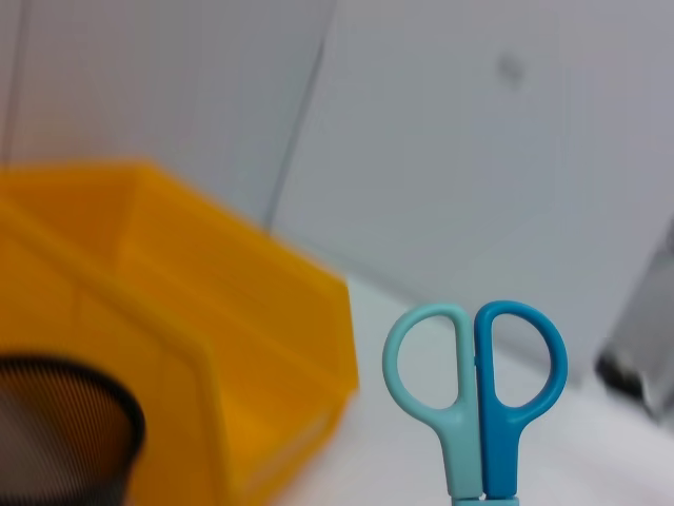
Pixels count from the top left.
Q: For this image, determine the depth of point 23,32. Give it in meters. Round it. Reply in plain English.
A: Roughly 0.36 m from the viewpoint.
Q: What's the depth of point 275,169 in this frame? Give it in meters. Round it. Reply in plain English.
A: Point 275,169 sits about 0.76 m away.
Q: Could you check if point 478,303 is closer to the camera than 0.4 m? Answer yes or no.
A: No
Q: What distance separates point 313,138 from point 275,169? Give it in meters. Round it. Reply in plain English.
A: 0.06 m
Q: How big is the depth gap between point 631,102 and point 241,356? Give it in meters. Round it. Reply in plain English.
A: Point 631,102 sits 0.18 m further back.
